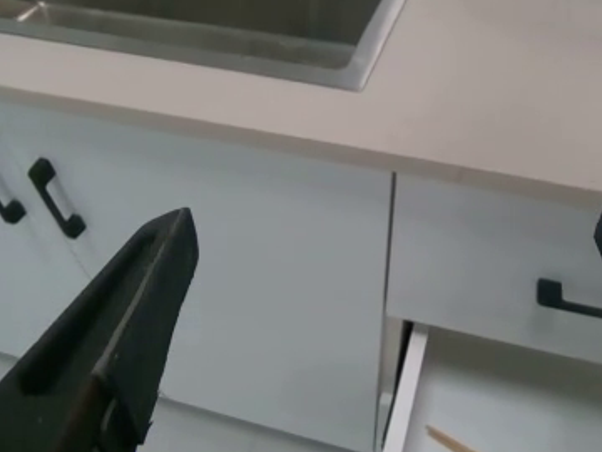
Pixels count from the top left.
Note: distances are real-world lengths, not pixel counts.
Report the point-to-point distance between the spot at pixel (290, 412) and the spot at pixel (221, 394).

0.105 meters

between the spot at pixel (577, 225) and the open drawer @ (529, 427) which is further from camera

The open drawer @ (529, 427)

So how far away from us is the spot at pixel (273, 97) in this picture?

0.389 meters

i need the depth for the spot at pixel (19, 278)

0.713 meters

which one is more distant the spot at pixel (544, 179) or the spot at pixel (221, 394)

The spot at pixel (221, 394)

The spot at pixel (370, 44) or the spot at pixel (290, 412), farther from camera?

The spot at pixel (290, 412)

